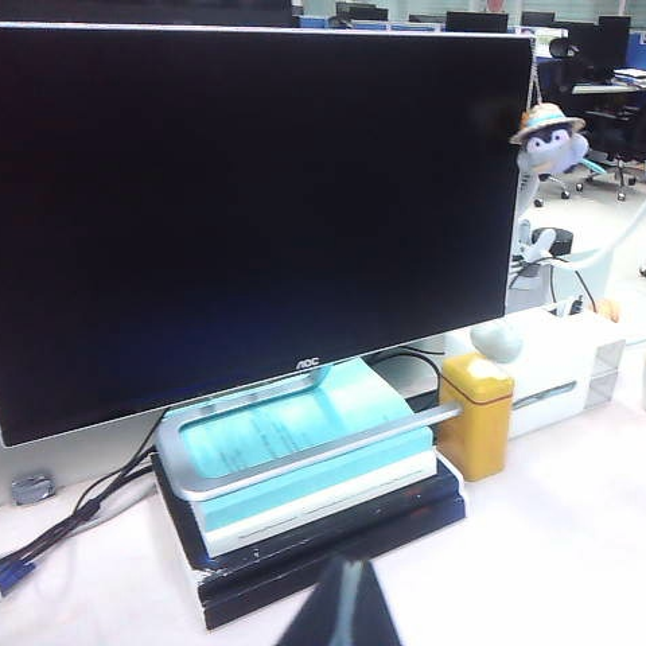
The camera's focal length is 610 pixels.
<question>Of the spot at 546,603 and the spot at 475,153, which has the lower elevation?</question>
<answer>It's the spot at 546,603.</answer>
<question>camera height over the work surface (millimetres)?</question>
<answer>It's 519 millimeters up.</answer>
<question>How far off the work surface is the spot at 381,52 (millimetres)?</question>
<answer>Its height is 479 millimeters.</answer>
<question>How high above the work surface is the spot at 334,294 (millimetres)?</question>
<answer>Its height is 258 millimeters.</answer>
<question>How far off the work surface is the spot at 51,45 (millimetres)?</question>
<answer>It's 484 millimeters up.</answer>
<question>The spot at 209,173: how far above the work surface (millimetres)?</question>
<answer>It's 389 millimeters up.</answer>
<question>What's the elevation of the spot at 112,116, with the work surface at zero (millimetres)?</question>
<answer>It's 436 millimeters up.</answer>
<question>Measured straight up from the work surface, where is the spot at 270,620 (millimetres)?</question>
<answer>Its height is 0 millimeters.</answer>
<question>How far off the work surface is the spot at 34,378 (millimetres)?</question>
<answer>It's 237 millimeters up.</answer>
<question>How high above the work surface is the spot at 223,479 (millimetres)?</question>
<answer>Its height is 104 millimeters.</answer>
